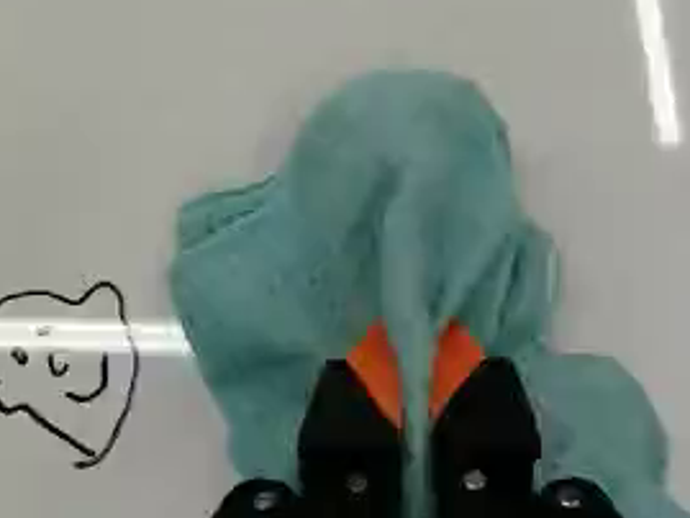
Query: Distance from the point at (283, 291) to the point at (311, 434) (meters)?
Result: roughly 0.063m
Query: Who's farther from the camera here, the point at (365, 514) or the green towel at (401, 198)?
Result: the green towel at (401, 198)
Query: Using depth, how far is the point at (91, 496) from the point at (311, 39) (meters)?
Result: roughly 0.218m
